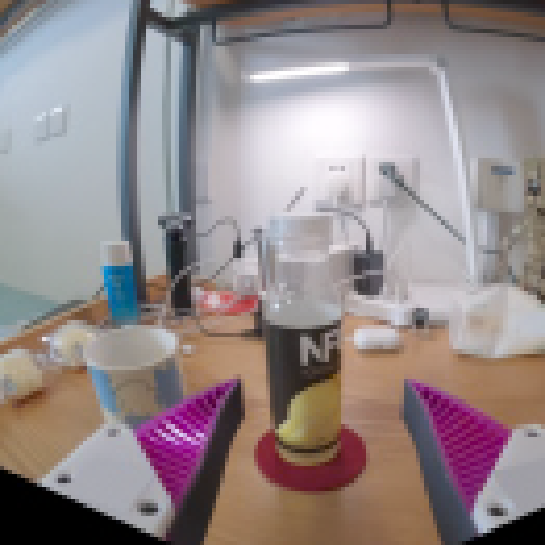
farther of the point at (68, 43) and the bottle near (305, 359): The point at (68, 43)
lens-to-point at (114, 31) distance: 72.5 cm
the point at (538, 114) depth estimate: 46.6 cm
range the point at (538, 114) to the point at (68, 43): 121.4 cm
